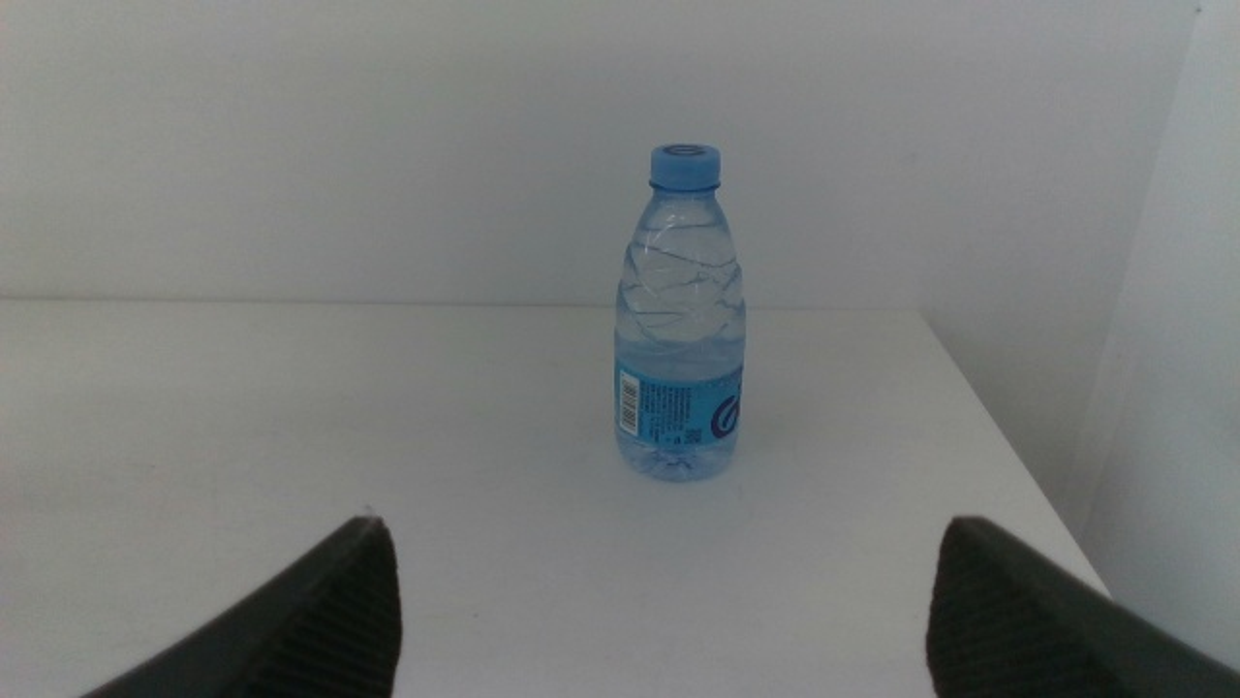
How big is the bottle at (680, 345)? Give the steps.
Real size ≈ 16.6 cm
Edge pixels: (680, 144), (680, 479)
Size in the image = 479 - 144 = 335 px
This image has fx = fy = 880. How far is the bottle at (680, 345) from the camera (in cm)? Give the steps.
Distance from the camera = focal length × real size / size in the image = 880 × 16.6 / 335 = 43.6 cm
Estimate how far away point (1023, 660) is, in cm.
9.5
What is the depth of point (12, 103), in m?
0.592
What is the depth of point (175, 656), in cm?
8.1
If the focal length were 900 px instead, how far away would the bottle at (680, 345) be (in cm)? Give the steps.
Distance from the camera = focal length × real size / size in the image = 900 × 16.6 / 335 = 44.6 cm
